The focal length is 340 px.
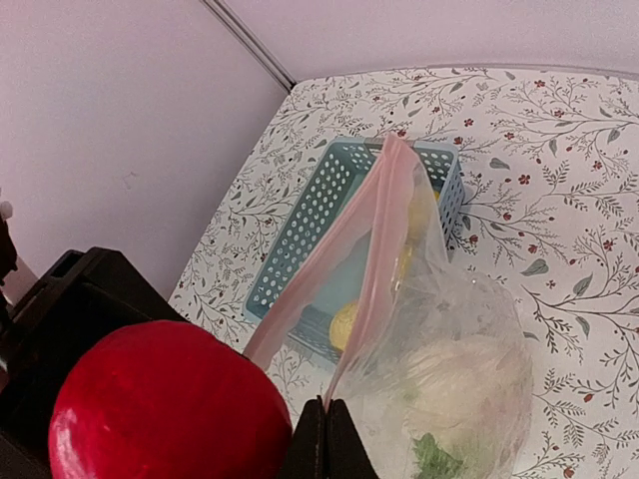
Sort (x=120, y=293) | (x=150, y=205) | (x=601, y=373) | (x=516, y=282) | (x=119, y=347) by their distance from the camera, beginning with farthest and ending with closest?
(x=150, y=205)
(x=516, y=282)
(x=601, y=373)
(x=120, y=293)
(x=119, y=347)

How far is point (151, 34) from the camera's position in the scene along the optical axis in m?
0.59

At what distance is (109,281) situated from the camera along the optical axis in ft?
0.38

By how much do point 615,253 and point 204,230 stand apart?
2.658 feet

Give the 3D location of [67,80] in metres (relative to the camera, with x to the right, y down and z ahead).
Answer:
(-0.502, -0.311, 0.492)

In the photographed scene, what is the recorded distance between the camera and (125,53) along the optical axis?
0.56 metres

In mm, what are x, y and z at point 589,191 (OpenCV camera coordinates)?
(334, -58, 330)

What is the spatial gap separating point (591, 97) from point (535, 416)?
17.64 inches

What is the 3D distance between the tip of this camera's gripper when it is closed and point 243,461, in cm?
3.3

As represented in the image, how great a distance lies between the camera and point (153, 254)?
0.71 meters

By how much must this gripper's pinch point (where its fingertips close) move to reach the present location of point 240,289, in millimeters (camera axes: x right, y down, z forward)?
(-148, 42, 504)

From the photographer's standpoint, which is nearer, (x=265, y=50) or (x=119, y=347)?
(x=119, y=347)

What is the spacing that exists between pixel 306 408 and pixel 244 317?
1.639 feet

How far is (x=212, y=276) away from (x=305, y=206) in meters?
0.29

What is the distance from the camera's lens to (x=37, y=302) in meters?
0.10

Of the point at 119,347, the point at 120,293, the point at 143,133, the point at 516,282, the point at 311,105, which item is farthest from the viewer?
the point at 311,105

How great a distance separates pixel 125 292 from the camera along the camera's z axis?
0.380ft

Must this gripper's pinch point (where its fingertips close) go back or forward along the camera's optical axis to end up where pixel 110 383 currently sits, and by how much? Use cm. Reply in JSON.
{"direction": "back", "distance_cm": 3.0}

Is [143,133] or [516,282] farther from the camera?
[143,133]

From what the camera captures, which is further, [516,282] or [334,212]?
[334,212]

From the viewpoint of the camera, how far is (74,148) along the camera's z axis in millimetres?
540

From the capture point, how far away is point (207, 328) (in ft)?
1.97

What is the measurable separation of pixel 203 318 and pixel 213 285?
0.225 ft

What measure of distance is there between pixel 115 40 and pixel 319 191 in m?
0.55

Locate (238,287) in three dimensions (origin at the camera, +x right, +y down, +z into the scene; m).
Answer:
(-0.151, 0.091, 0.602)

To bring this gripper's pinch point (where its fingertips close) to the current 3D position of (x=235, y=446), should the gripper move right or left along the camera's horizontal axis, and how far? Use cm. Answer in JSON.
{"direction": "left", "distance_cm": 2.1}

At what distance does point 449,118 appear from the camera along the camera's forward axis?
0.51 meters
